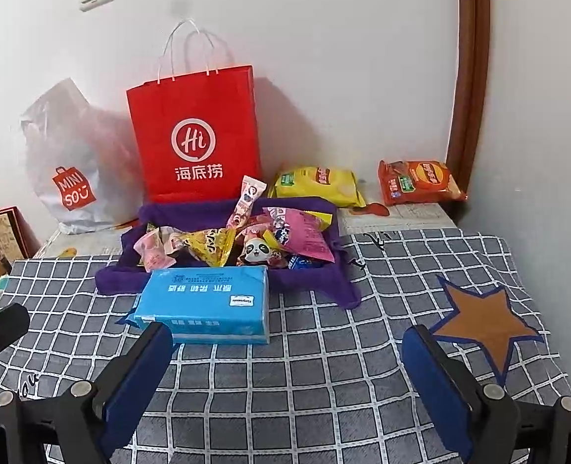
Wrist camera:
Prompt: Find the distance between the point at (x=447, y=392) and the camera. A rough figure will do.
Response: ~3 inches

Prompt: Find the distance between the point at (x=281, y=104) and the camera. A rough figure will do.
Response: ~24 inches

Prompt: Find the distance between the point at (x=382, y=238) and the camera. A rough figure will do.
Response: ~19 inches

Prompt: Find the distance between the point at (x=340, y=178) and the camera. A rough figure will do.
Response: ~24 inches

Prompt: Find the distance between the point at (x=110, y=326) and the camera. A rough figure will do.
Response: ~14 inches

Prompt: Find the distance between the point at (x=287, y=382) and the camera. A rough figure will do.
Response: ~12 inches

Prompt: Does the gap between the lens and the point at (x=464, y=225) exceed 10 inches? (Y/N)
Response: Y

